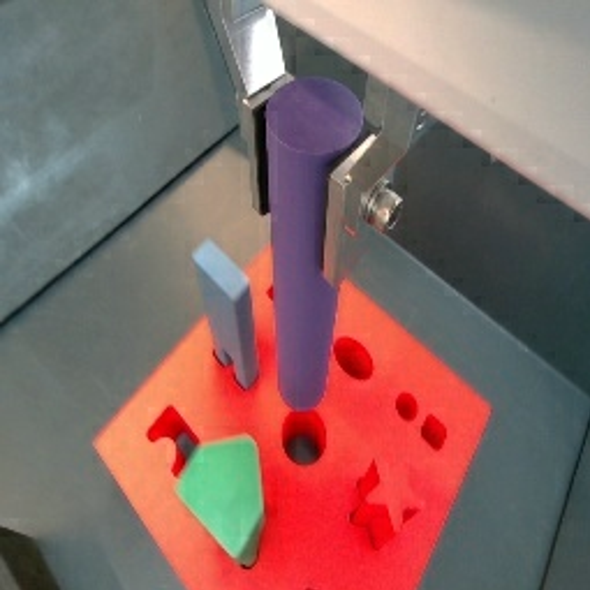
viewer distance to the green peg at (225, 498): 16.9 cm
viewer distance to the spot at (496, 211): 35.1 cm
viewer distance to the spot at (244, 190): 47.0 cm
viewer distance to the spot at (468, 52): 6.4 cm
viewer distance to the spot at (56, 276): 39.9 cm
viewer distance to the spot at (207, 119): 49.9 cm
